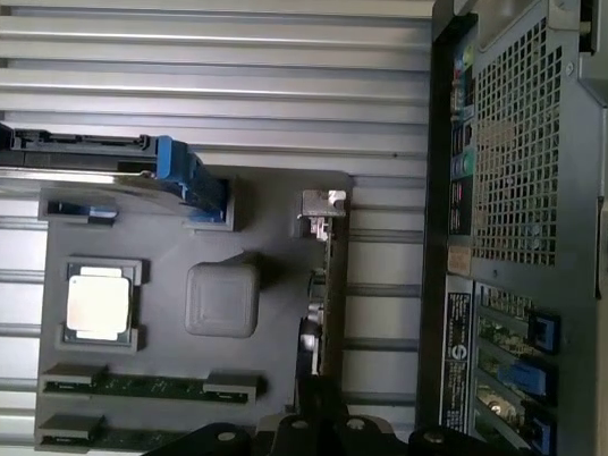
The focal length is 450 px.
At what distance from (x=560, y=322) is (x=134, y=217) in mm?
265

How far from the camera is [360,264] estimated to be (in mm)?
327

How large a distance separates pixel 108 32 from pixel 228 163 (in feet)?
0.446

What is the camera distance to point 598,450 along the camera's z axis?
6.27 inches

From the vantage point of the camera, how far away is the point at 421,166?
1.080 ft

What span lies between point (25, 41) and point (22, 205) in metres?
0.125

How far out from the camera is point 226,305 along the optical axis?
17.8 cm

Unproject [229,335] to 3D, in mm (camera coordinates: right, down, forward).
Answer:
(-30, 43, 180)

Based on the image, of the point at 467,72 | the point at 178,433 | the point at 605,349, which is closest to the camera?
the point at 605,349

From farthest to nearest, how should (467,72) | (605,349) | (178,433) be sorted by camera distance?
(178,433) > (467,72) > (605,349)

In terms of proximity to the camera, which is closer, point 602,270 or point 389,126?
point 602,270

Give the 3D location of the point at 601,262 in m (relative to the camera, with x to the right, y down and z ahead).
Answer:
(0.106, 0.012, 0.162)

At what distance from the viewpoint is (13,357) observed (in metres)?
0.317

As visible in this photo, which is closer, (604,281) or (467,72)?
(604,281)

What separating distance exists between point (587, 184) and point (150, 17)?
1.004ft

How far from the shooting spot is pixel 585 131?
0.563 ft

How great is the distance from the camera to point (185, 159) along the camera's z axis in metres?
0.169

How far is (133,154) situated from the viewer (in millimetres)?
169

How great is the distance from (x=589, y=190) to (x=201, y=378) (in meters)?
0.259

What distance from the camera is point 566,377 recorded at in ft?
0.580

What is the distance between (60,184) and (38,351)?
0.198 metres

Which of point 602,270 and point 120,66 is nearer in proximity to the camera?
point 602,270

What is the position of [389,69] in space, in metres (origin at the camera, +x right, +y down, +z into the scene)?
(0.063, -0.117, 0.330)
